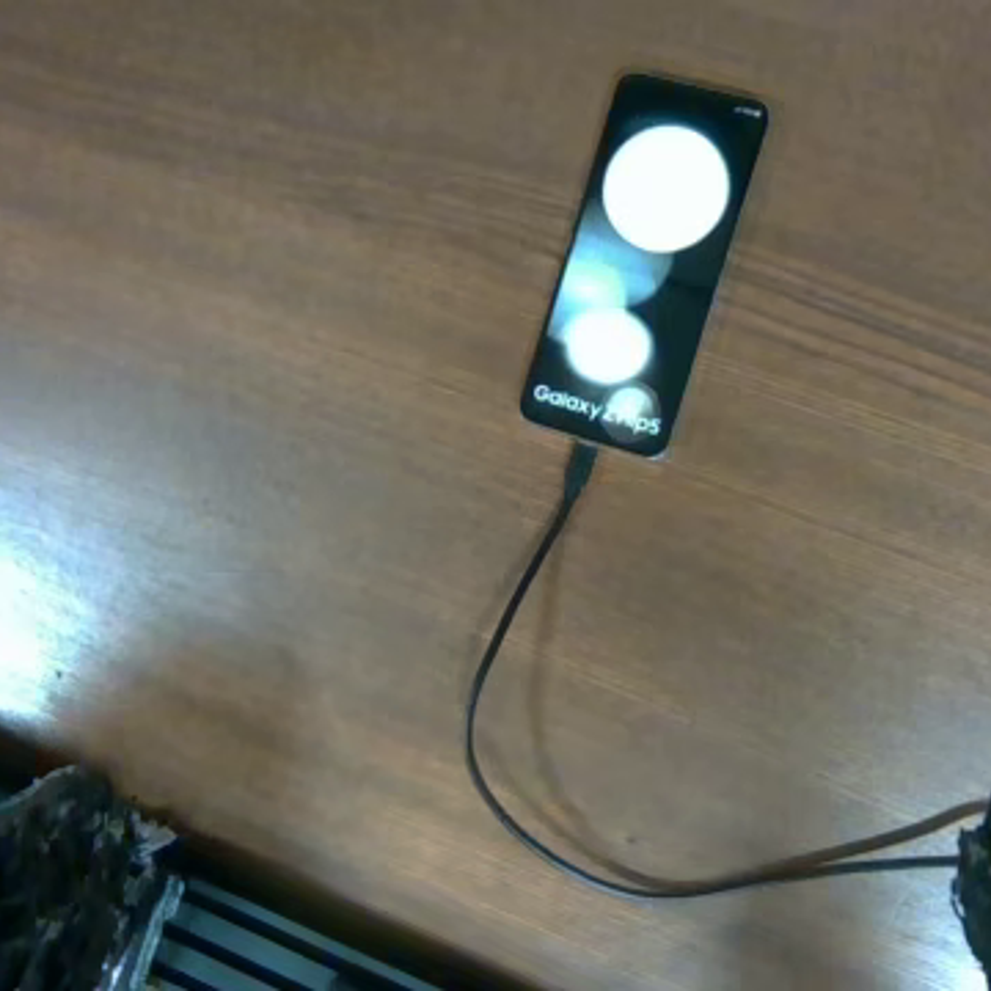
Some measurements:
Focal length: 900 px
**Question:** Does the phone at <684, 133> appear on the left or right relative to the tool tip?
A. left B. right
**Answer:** B

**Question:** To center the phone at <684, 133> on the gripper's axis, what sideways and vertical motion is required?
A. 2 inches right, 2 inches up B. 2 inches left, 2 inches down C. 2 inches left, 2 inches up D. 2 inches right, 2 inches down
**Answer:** A

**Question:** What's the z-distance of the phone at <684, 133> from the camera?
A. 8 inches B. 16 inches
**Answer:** B

